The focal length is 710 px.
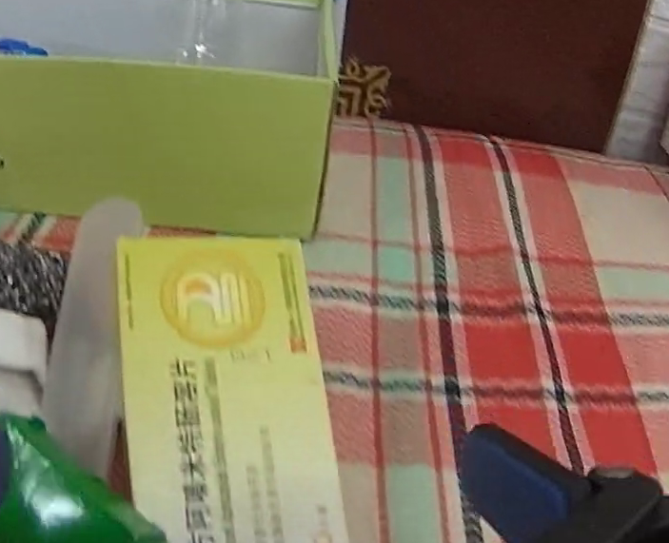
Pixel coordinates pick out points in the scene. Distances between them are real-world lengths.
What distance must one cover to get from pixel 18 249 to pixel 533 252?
26.1 centimetres

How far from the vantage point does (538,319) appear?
33.4cm

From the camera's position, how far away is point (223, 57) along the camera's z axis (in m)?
0.442

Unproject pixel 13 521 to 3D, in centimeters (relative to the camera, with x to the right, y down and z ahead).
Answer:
(-8.5, 6.9, 17.0)

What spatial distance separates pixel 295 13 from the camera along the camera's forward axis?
0.426 m

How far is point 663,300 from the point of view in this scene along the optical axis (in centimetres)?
36.0

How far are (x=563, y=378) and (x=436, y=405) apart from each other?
68 millimetres

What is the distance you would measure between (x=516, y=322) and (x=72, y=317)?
0.203 metres

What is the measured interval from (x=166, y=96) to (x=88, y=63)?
37 mm

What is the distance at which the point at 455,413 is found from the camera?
28.7 cm

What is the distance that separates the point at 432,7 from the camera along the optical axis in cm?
43.7

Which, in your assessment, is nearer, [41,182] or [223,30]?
[41,182]

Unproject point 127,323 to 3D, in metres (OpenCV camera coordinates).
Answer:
(-0.066, 0.017, 0.219)

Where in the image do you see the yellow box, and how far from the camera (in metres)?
(231, 401), 0.220 metres

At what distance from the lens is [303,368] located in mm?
234

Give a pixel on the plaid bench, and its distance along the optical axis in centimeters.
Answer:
(660, 324), 34.6 centimeters

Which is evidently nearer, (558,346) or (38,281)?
(38,281)

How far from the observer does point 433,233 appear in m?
0.375
